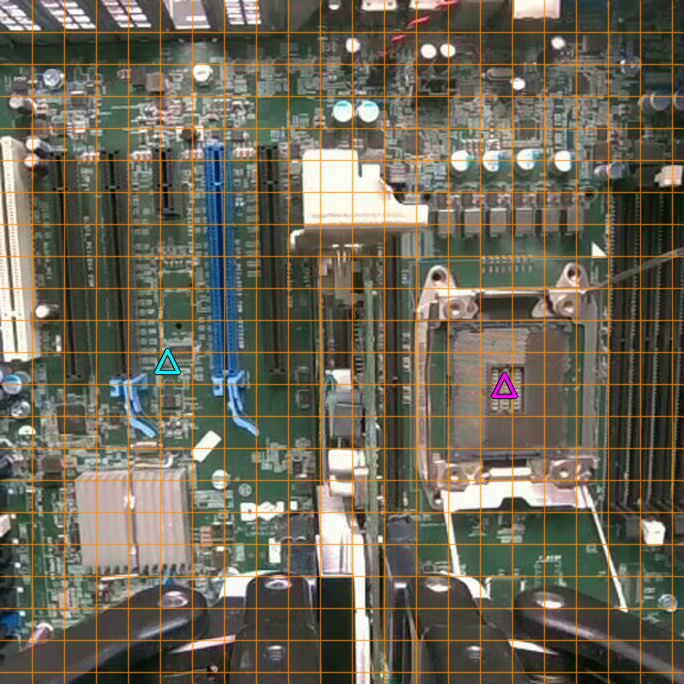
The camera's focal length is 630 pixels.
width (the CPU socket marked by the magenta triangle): 8 cm.
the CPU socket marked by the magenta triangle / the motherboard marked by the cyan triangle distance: 14 cm.
